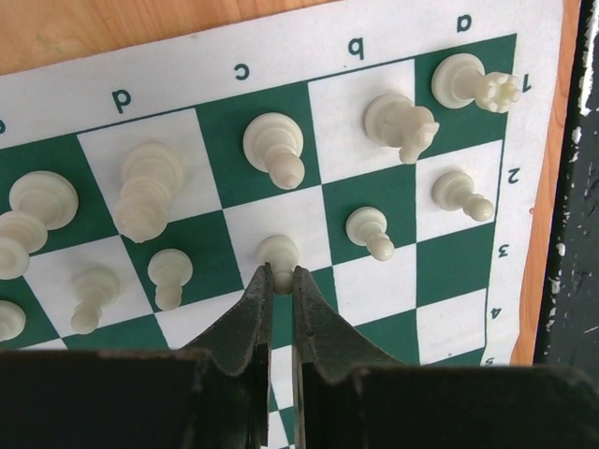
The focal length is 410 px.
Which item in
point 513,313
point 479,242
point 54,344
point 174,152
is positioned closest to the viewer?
point 174,152

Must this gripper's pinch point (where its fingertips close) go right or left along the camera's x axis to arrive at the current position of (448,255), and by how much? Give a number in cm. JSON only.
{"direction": "right", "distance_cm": 7.1}

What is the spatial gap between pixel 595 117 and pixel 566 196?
0.035 metres

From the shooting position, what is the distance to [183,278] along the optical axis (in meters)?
0.147

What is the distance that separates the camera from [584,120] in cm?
16.6

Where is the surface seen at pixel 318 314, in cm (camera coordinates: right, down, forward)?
(0.5, 2.2, 9.8)

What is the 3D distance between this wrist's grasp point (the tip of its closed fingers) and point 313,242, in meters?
0.019

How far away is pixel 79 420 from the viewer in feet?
0.100

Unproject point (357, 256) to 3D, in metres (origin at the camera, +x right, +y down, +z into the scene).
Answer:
(0.024, 0.013, 0.169)

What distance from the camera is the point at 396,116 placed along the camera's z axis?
5.09 inches

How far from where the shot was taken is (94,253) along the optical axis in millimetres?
141

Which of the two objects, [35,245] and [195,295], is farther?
[195,295]

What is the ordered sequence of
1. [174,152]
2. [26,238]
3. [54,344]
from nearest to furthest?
[26,238] → [174,152] → [54,344]

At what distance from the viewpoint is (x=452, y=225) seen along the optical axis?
0.565ft

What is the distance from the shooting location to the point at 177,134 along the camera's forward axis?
12.9 cm

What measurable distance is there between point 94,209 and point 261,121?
64 mm

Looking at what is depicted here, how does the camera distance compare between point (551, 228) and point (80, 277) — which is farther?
point (551, 228)

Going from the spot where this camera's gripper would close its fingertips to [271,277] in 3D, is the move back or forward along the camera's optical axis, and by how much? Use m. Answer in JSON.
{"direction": "back", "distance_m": 0.019}

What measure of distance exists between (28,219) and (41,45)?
0.162 ft

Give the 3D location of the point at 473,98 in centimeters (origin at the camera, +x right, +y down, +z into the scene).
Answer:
(5.8, -4.2, 13.6)

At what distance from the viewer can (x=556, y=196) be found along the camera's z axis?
7.39 inches

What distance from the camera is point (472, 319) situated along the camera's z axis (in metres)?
0.202

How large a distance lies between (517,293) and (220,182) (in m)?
0.155

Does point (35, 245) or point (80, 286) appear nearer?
point (35, 245)

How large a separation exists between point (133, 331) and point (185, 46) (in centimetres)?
11.0

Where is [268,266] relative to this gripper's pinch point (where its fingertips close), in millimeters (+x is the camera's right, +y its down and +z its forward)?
(-6, -4, -4)
